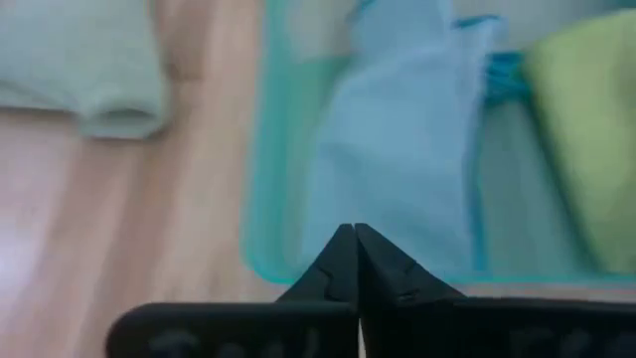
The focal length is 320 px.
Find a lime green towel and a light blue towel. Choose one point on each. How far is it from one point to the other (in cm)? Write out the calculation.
Lime green towel: pixel (586, 118), depth ≈ 19.1 cm
Light blue towel: pixel (407, 129), depth ≈ 17.6 cm
Difference across the image ≈ 11.2 cm
Depth difference = 19.1 - 17.6 = 1.5 cm
Distance = sqrt(difference across the image^2 + depth difference^2) = sqrt(11.2^2 + 1.5^2) = 11.3 cm
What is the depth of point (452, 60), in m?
0.168
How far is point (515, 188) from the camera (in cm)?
20.8
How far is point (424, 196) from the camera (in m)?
0.171
